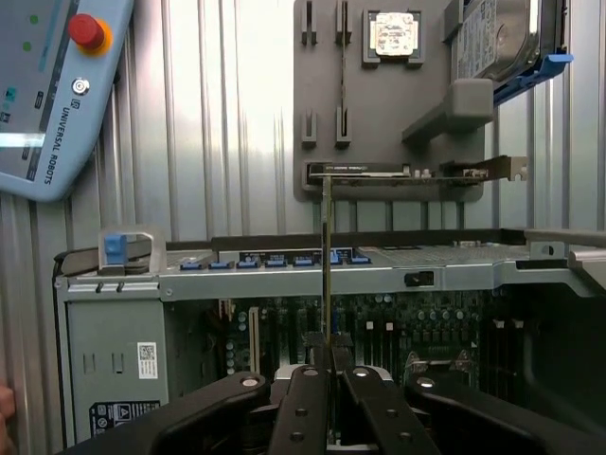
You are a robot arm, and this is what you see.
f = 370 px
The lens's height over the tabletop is 414 mm.
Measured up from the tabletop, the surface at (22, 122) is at 31 mm.
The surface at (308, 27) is 18 mm above the tabletop.
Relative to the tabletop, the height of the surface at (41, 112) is 33 mm.
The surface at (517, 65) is 132 mm above the tabletop.
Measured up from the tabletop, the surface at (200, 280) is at 168 mm.
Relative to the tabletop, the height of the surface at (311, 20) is 19 mm.
